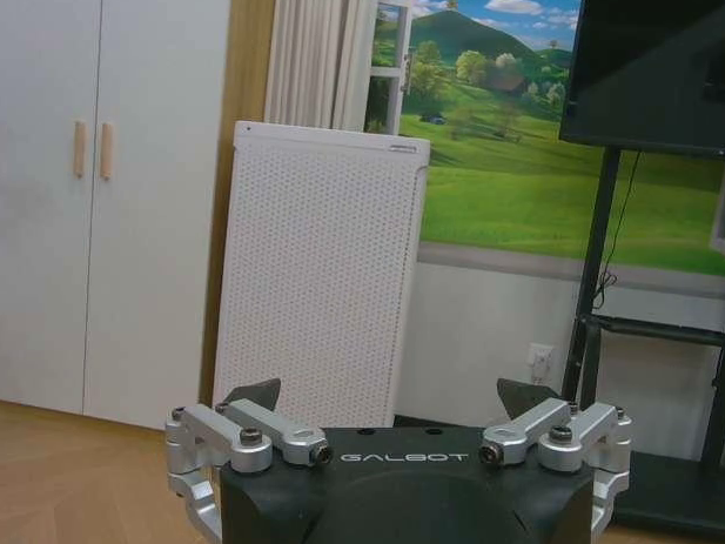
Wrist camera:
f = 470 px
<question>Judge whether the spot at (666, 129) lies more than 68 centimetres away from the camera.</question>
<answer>Yep</answer>
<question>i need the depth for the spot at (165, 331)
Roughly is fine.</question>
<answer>Looks like 143 centimetres.</answer>
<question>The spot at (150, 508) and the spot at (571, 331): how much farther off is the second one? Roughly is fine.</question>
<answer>Something like 53 centimetres.</answer>
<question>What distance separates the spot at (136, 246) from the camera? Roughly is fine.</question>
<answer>It's about 141 centimetres away.</answer>
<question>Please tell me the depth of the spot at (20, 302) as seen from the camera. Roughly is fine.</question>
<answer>149 centimetres or so.</answer>
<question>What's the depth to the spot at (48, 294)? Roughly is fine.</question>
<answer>That's 147 centimetres.</answer>
